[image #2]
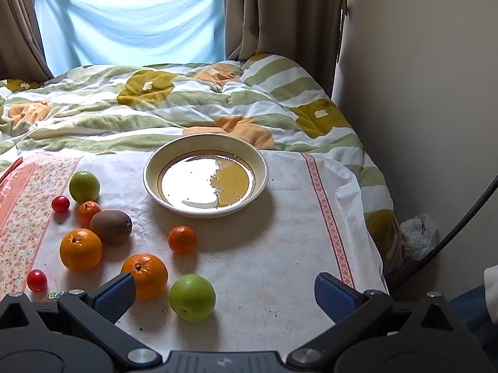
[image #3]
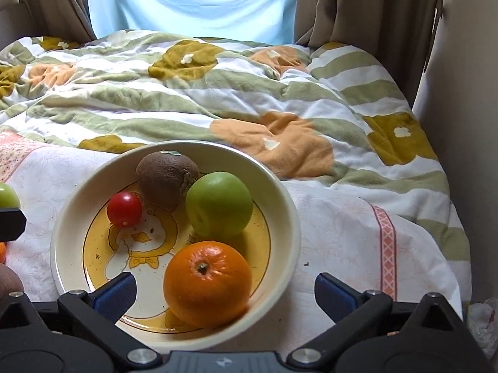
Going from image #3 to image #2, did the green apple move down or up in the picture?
down
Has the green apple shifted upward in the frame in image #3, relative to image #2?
yes
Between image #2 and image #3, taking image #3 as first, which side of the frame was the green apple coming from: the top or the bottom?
the top
